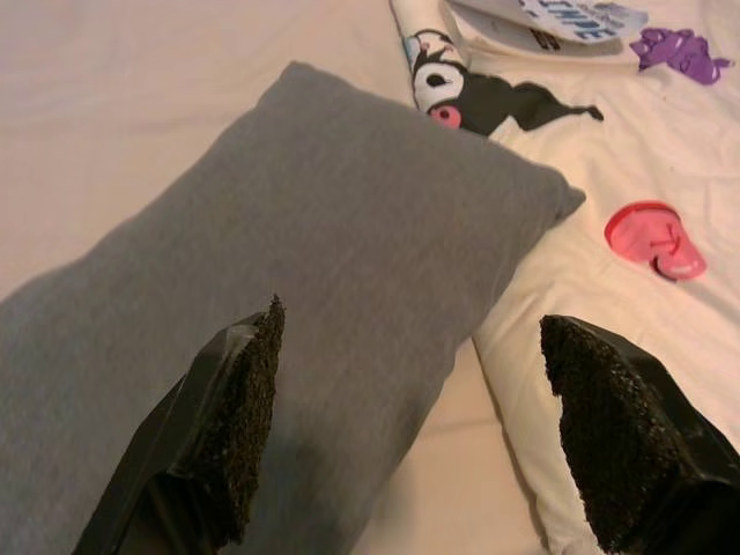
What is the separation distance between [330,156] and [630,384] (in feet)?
0.87

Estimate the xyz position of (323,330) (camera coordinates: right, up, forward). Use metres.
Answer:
(-0.024, -0.030, 0.239)

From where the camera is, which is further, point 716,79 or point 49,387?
point 716,79

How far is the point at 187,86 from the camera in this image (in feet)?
1.61

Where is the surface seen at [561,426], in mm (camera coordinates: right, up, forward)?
(42, -34, 103)

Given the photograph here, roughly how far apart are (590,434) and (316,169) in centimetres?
25.1

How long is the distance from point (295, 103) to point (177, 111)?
17.3 centimetres

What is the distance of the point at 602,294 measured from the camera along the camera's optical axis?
334 millimetres

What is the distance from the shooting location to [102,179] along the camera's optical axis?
413mm

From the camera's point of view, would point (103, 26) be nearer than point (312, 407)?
No

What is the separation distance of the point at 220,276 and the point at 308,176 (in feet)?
0.29

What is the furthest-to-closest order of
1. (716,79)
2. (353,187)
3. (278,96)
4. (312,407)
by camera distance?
(716,79), (278,96), (353,187), (312,407)

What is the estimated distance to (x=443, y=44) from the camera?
510mm

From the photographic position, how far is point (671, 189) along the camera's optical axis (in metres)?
0.39

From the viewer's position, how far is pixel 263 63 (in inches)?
20.57

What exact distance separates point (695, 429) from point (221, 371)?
0.08m

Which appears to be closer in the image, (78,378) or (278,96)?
(78,378)

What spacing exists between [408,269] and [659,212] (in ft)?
0.82

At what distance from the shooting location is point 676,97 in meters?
0.47

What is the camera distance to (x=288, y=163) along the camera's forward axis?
0.31 metres

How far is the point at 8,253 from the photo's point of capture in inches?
14.34

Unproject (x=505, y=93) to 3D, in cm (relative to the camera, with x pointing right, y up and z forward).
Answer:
(13.3, 17.5, 45.9)

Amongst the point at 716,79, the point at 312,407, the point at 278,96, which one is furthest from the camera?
the point at 716,79
